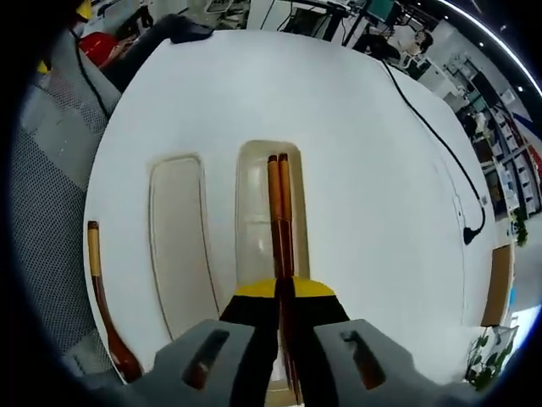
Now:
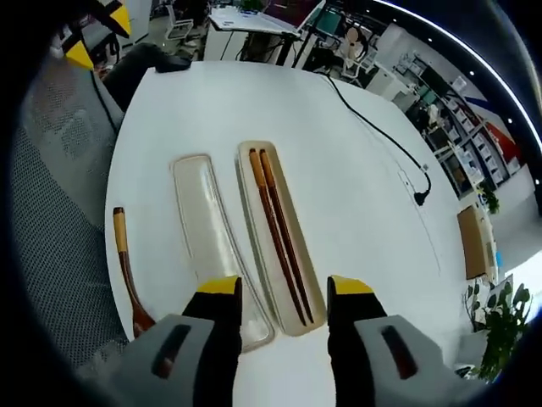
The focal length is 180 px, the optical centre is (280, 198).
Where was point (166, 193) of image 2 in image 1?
[140, 209]
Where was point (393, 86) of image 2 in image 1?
[444, 86]
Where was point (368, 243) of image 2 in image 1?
[401, 302]
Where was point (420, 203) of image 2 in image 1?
[467, 242]
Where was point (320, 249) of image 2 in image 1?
hidden
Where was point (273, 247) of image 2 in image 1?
hidden
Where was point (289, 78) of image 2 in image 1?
[336, 55]
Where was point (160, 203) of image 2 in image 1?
[133, 221]
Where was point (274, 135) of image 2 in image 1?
[307, 128]
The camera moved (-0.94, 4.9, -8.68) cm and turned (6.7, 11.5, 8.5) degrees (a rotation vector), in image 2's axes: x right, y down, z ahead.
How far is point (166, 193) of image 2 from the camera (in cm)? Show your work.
Match in image 1: (140, 209)
Lens distortion: too large to triangulate
Estimated depth ≈ 18.3 cm
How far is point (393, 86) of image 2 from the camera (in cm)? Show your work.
Match in image 1: (444, 86)
Lens distortion: too large to triangulate
Estimated depth ≈ 242.1 cm
